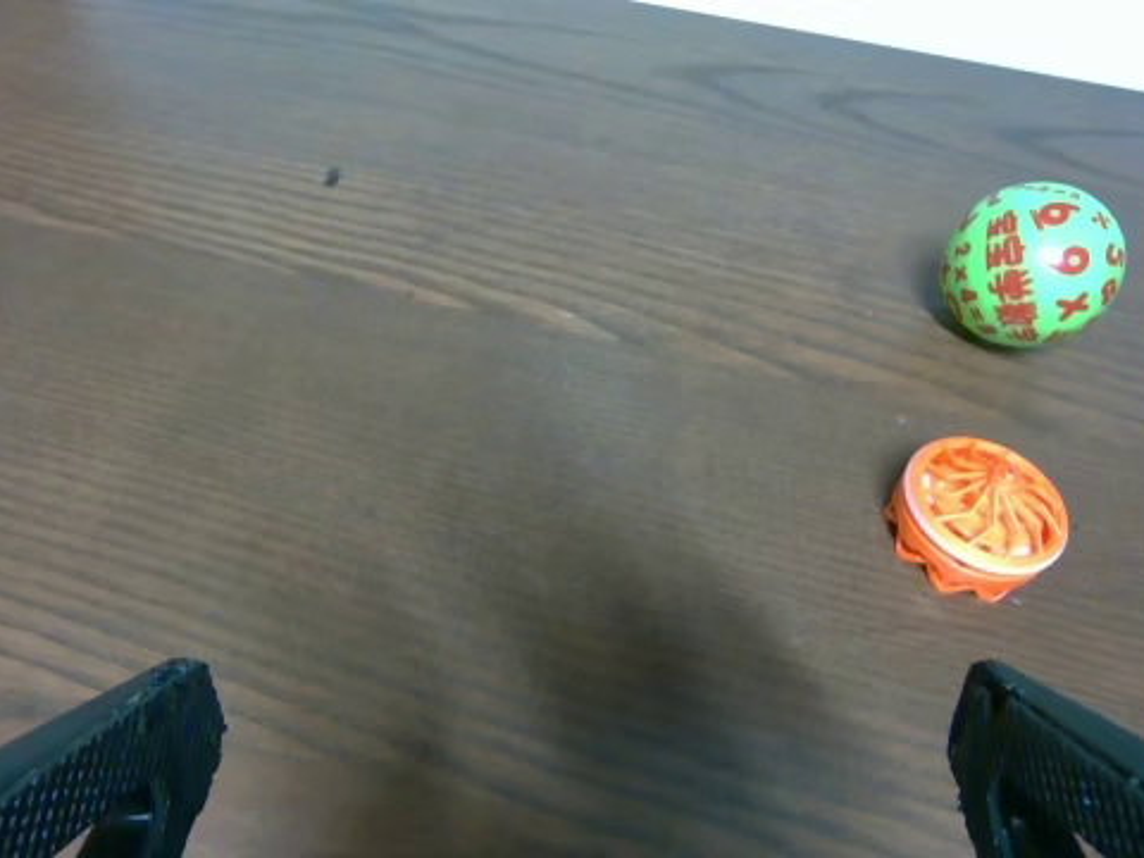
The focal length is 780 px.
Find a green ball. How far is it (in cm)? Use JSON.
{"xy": [1035, 258], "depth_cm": 28.7}
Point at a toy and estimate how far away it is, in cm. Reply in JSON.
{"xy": [978, 513], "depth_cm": 24.2}
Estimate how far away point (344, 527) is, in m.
0.248
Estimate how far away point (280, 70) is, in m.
0.438
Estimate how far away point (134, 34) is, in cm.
45.0
